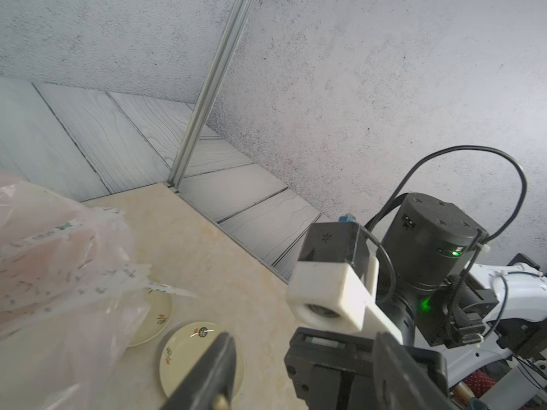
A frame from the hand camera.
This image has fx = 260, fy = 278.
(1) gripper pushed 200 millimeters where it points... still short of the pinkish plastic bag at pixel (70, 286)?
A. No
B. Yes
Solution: A
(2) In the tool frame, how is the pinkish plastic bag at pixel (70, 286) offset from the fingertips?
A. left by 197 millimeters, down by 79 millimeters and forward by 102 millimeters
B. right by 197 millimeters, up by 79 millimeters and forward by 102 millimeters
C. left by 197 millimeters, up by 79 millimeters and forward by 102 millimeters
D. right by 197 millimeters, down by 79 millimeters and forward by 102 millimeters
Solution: A
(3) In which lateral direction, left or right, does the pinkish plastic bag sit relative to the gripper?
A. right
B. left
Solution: B
